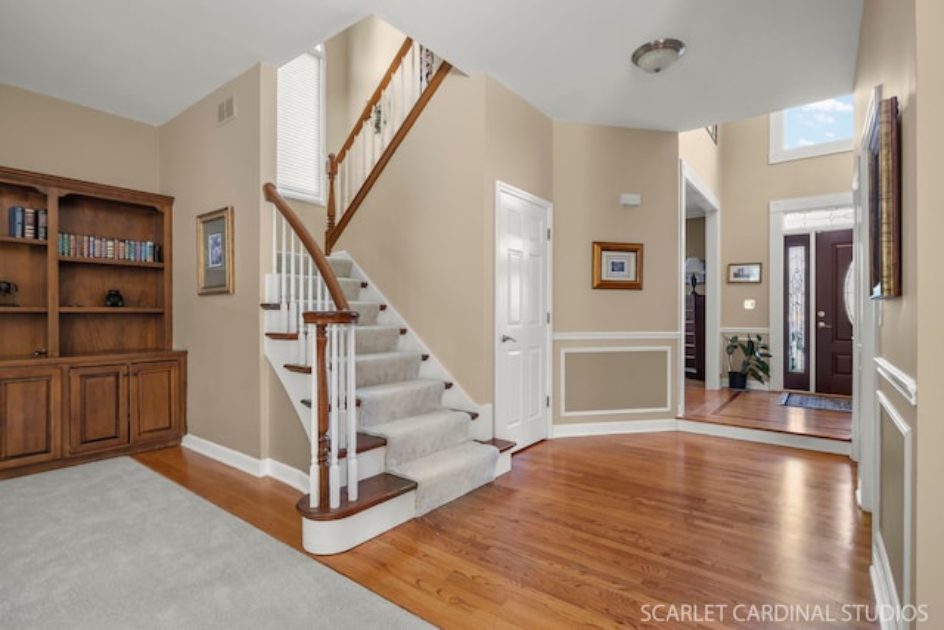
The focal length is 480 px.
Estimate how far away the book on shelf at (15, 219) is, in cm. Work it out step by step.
Edges: (16, 205), (16, 237)
True span ~ 23.8 cm
Span in the image = 237 - 205 = 32 px
Depth = focal length * true span / span in the image = 480 * 23.8 / 32 = 357.0 cm
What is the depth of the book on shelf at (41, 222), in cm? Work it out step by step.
Edges: (42, 208), (41, 240)
True span ~ 24.3 cm
Span in the image = sqrt((42 - 41)**2 + (240 - 208)**2) = 32 px
Depth = focal length * true span / span in the image = 480 * 24.3 / 32 = 364.5 cm
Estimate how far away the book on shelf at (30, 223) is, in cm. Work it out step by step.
Edges: (30, 208), (29, 238)
True span ~ 23.0 cm
Span in the image = sqrt((30 - 29)**2 + (238 - 208)**2) = 30 px
Depth = focal length * true span / span in the image = 480 * 23.0 / 30 = 368.0 cm
